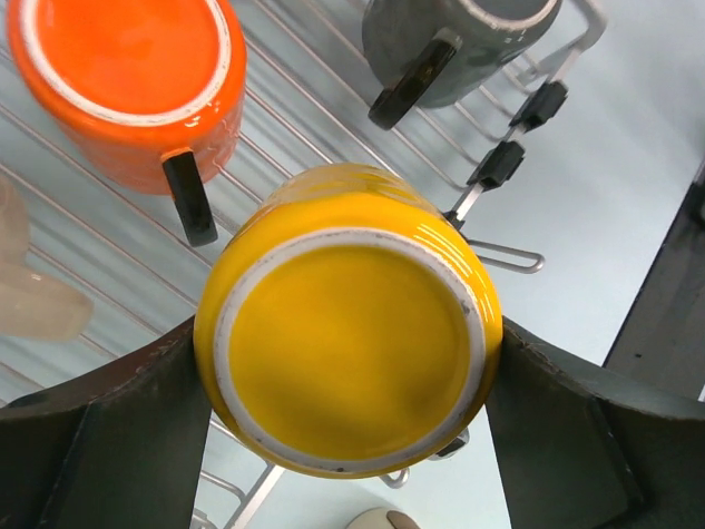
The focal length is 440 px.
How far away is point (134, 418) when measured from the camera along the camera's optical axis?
0.091 metres

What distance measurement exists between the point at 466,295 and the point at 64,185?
26.0 centimetres

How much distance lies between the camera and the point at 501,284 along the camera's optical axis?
0.359 m

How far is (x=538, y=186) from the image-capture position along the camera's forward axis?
37.3 centimetres

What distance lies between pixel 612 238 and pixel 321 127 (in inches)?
11.30

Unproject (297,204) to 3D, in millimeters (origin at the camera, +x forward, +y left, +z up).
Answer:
(106, 13, 15)

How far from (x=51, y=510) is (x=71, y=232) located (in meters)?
0.234

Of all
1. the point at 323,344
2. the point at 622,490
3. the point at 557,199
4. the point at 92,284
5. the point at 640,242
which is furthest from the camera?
the point at 640,242

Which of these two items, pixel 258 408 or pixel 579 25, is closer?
pixel 258 408

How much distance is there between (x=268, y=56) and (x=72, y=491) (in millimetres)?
293

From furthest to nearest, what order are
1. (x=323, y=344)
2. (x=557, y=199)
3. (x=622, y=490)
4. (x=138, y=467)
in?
1. (x=557, y=199)
2. (x=323, y=344)
3. (x=138, y=467)
4. (x=622, y=490)

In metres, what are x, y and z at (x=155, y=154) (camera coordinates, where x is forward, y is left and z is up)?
(0.174, 0.079, 0.044)

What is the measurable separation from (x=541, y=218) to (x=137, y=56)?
325mm

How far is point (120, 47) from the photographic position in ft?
0.538

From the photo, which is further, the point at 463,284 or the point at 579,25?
the point at 579,25

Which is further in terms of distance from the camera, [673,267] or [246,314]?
[673,267]

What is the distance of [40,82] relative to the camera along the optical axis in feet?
0.506

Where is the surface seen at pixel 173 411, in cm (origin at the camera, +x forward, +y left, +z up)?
(10.7, 4.4, -3.6)

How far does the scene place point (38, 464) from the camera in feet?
0.216

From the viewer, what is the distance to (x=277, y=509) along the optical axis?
298 millimetres

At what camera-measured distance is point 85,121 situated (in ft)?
0.526

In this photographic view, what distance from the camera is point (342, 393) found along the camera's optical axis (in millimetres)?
116

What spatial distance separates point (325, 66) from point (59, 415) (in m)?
0.296
